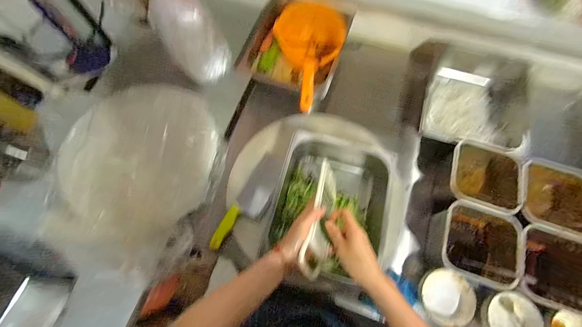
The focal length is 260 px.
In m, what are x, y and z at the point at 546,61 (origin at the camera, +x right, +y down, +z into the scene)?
(0.671, -0.269, 0.673)

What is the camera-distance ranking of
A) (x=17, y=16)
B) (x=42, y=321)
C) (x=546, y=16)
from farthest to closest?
1. (x=17, y=16)
2. (x=546, y=16)
3. (x=42, y=321)

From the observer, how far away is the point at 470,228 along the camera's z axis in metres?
0.622

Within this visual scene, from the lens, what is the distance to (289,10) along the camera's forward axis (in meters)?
0.702

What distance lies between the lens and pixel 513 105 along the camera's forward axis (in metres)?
0.757

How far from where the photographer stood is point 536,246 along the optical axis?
63.4cm

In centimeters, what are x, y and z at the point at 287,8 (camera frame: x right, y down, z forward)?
(-0.9, -42.0, 69.6)

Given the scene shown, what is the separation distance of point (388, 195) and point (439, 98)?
1.190 feet

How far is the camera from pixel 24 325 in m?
0.510

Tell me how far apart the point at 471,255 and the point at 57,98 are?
1.226m

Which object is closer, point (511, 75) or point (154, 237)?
point (154, 237)

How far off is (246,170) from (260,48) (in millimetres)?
373

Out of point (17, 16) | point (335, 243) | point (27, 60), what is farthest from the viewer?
point (27, 60)

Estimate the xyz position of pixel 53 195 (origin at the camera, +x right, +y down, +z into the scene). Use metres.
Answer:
(-0.582, 0.078, 0.627)

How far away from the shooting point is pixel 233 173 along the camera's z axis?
2.339 ft

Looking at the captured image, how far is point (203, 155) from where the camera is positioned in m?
0.679

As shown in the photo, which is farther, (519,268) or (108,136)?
(108,136)

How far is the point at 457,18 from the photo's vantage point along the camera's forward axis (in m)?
0.730

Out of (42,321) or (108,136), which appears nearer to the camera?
(42,321)

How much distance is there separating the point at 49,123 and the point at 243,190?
61.3cm

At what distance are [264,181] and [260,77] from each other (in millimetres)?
318

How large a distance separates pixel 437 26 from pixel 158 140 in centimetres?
85.7

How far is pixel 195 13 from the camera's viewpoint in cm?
60.6
